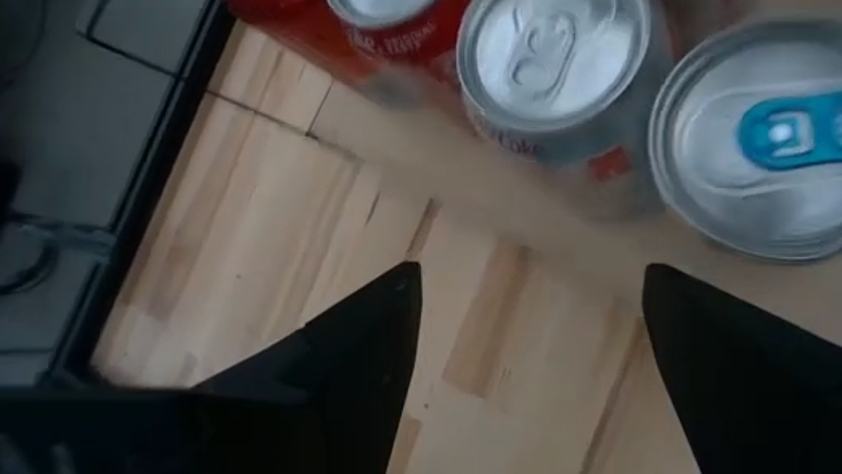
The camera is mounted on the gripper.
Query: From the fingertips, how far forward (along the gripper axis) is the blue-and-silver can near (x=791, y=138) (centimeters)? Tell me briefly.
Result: About 1.1 centimetres along the axis.
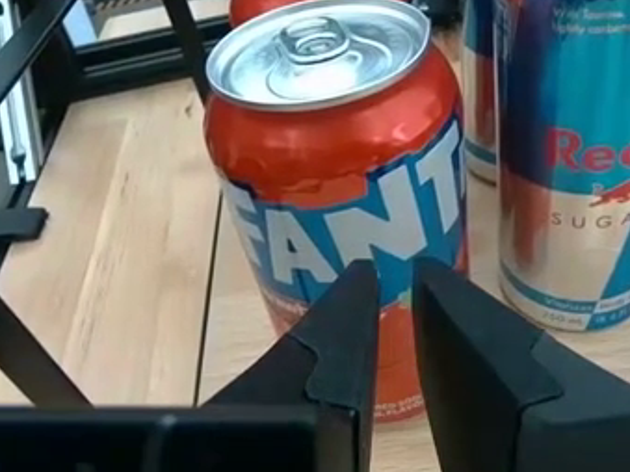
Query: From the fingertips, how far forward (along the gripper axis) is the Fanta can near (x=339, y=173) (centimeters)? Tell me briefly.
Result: About 2.4 centimetres along the axis.
